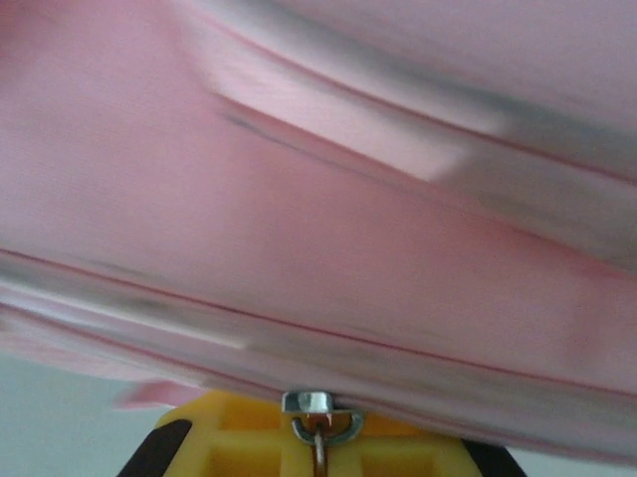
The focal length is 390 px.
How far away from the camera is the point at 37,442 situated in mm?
182

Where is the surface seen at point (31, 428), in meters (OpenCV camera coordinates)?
(-0.135, 0.090, 0.183)

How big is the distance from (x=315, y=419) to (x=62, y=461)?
18.0 cm

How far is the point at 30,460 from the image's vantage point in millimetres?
183

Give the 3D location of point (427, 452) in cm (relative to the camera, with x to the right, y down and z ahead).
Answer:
(1.7, 3.2, 5.8)

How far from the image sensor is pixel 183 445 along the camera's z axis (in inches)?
2.25

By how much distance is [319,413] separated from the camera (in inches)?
2.52

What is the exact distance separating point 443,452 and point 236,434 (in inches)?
1.22

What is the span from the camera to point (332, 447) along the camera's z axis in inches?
2.25

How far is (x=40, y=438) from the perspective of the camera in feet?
0.596

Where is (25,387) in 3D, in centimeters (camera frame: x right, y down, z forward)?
(-13.8, 7.1, 18.4)

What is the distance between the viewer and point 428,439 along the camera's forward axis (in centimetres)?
5.9

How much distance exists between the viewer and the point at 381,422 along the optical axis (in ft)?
0.203

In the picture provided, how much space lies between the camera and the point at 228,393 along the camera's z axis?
2.69 inches
